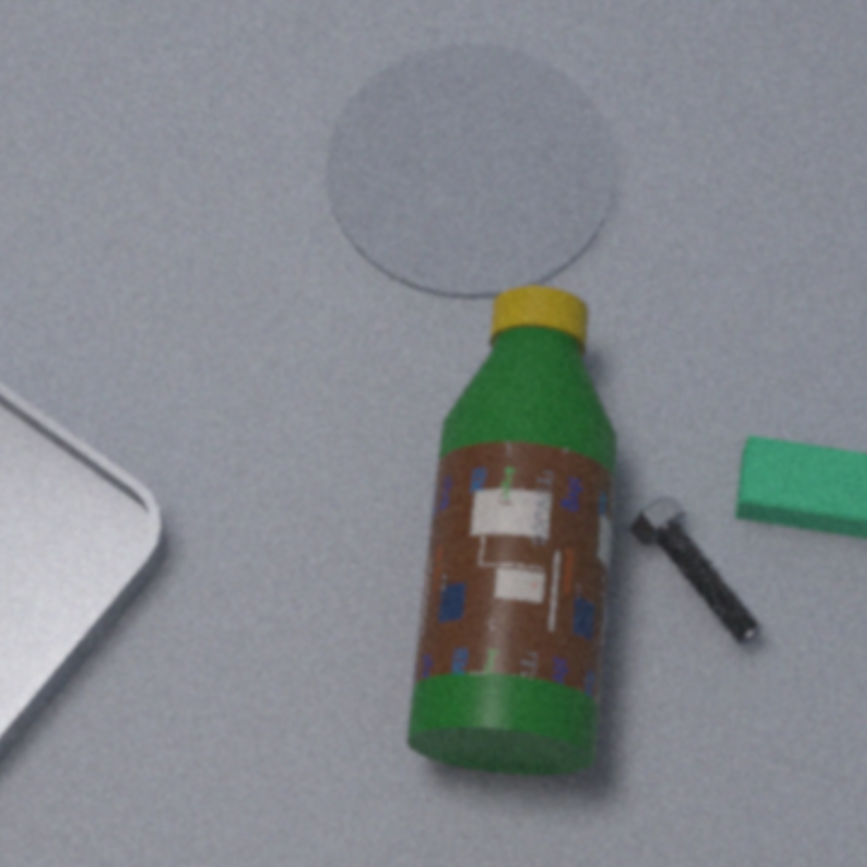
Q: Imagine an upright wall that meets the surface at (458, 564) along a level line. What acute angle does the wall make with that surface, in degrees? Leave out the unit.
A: 51
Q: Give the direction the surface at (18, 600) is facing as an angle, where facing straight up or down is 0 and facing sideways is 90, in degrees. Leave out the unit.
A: 0
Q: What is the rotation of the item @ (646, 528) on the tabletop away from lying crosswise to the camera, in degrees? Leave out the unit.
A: 55
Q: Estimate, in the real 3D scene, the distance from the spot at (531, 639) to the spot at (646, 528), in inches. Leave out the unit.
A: 3
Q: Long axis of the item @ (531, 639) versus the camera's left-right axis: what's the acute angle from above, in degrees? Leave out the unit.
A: 84
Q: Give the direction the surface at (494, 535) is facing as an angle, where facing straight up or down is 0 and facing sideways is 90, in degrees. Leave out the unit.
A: 16
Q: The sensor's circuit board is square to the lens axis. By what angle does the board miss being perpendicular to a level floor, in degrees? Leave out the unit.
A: 67
